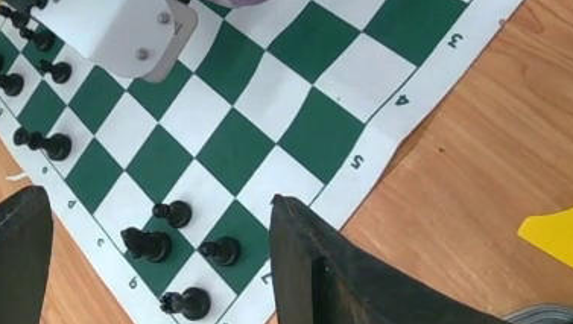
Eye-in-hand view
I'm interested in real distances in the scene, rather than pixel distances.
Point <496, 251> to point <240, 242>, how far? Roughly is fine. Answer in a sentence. Between point <496, 251> and point <240, 242>, the distance is 5 inches.
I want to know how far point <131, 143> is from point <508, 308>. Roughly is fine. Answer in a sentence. Taking depth into account, point <131, 143> and point <508, 308> are 9 inches apart.
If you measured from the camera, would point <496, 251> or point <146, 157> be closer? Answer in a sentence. Weighing point <496, 251> against point <146, 157> for camera distance, the nearer is point <496, 251>.
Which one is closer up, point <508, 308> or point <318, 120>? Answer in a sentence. Comparing how far point <508, 308> and point <318, 120> are from the camera, the nearer is point <508, 308>.
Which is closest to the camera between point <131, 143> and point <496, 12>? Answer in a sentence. In the comparison between point <131, 143> and point <496, 12>, the closer to the camera is point <496, 12>.
